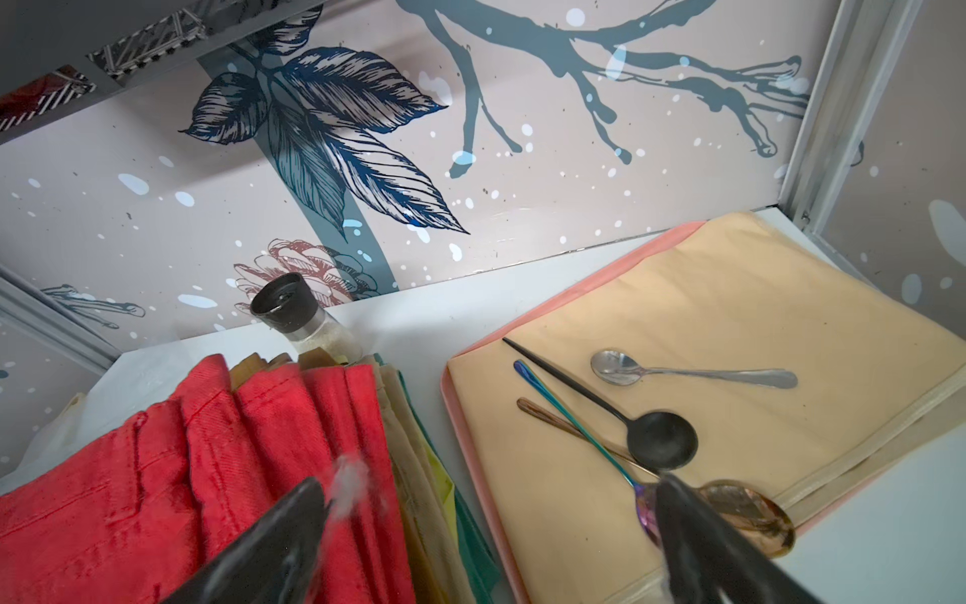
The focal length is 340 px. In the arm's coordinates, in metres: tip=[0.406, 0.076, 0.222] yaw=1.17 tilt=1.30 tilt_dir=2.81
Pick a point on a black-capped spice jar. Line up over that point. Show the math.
Black-capped spice jar: at (292, 313)
Going straight down, the gripper lands: below the image
Error right in the image ≈ -0.243 m
Error up in the image ≈ 0.220 m
Image right, in the arm's axes = (cos(yaw), sin(yaw)) = (cos(1.17), sin(1.17)) = (0.390, 0.921)
Image up, in the arm's axes = (-sin(yaw), cos(yaw)) = (-0.921, 0.390)
Move = error right * image right + error up * image up = -0.243 * (0.390, 0.921) + 0.220 * (-0.921, 0.390) = (-0.297, -0.138) m
Goal = tip + move = (0.406, 0.076) + (-0.297, -0.138) = (0.109, -0.062) m
Distance to move = sqrt((-0.297)^2 + (-0.138)^2) = 0.327 m
Lined up before moving (within 0.02 m)? 0.327 >= 0.02, so no
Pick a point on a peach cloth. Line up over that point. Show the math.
Peach cloth: at (732, 313)
Going straight down, the gripper lands: below the image
Error right in the image ≈ 0.203 m
Error up in the image ≈ 0.205 m
Image right, in the arm's axes = (cos(yaw), sin(yaw)) = (cos(1.17), sin(1.17)) = (0.390, 0.921)
Image up, in the arm's axes = (-sin(yaw), cos(yaw)) = (-0.921, 0.390)
Move = error right * image right + error up * image up = 0.203 * (0.390, 0.921) + 0.205 * (-0.921, 0.390) = (-0.110, 0.267) m
Goal = tip + move = (0.406, 0.076) + (-0.110, 0.267) = (0.296, 0.343) m
Distance to move = sqrt((-0.110)^2 + 0.267^2) = 0.289 m
Lined up before moving (within 0.02 m)? 0.289 >= 0.02, so no
